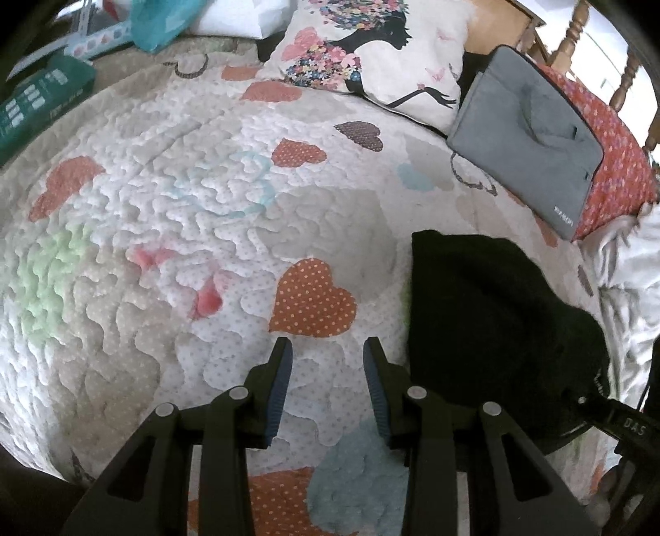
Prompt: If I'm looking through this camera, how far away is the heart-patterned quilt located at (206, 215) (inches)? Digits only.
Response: 6.7

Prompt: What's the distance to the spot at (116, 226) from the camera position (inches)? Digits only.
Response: 5.4

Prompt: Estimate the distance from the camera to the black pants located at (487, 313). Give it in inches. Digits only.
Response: 6.3

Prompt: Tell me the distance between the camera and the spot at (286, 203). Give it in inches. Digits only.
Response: 7.9

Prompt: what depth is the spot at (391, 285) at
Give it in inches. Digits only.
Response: 7.3

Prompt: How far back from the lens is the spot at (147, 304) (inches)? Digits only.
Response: 4.7

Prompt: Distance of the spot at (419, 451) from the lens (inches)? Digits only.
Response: 2.0

